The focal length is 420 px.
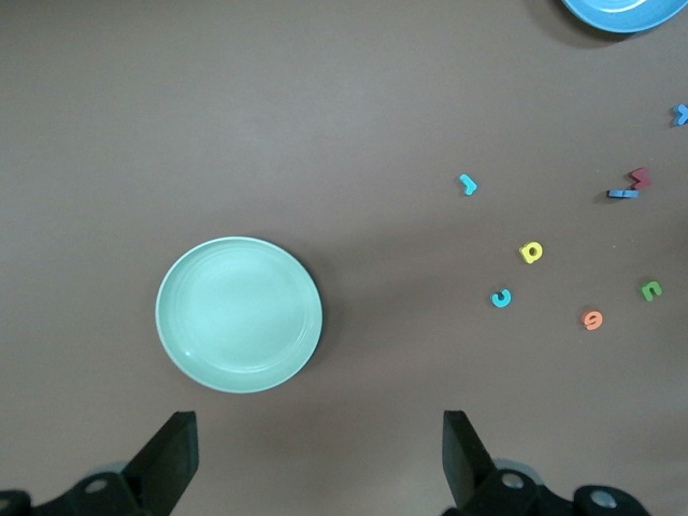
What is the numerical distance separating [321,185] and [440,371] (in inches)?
11.48

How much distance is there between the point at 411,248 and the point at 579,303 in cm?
24.6

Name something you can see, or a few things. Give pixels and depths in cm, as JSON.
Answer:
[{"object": "green plate", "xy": [238, 314], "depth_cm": 52.0}]

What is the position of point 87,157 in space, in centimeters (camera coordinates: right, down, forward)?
(-30.0, -12.1, 47.7)

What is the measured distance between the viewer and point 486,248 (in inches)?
20.96

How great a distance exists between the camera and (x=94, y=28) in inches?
17.78

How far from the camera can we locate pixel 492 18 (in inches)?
18.87

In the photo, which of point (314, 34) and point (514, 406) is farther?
point (514, 406)

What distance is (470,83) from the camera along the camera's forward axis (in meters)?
0.492

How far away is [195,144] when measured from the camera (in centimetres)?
48.3

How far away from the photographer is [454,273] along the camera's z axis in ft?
1.757

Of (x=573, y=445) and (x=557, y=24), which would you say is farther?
(x=573, y=445)

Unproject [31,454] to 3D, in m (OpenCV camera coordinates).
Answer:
(-0.412, 0.250, 0.541)

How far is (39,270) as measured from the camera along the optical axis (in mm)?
497

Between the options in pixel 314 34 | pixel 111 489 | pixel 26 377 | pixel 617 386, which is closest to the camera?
pixel 111 489

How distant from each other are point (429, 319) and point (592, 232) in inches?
9.49

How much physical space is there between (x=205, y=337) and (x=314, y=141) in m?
0.276

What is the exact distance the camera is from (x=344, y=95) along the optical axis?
19.06 inches
